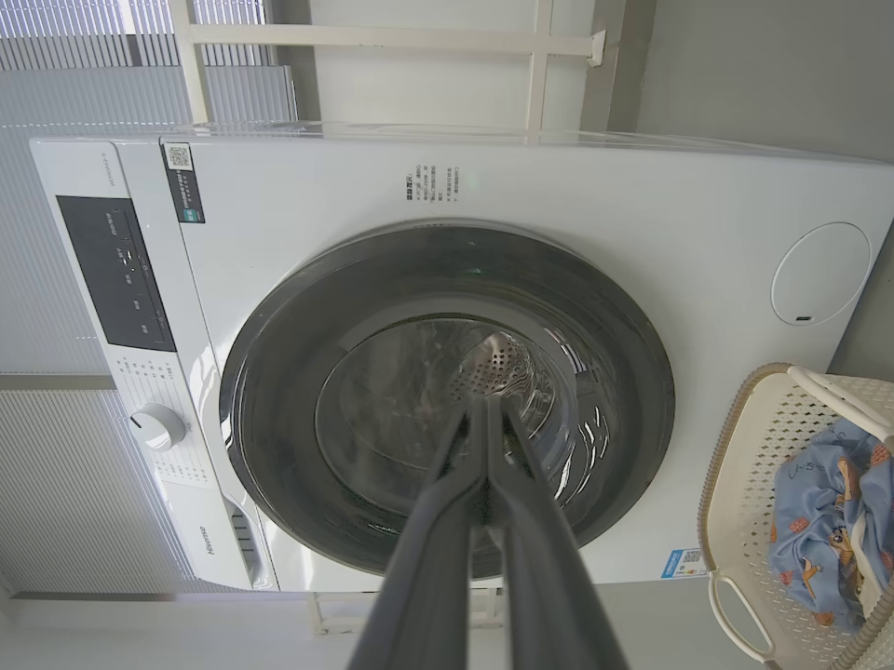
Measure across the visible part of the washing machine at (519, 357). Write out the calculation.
True span ≈ 75.4 cm
Opposite edges: (106, 357), (831, 357)
Span in the image = 831 - 106 = 725 px
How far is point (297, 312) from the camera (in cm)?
40.1
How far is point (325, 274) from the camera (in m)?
0.388
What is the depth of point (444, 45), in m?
1.027
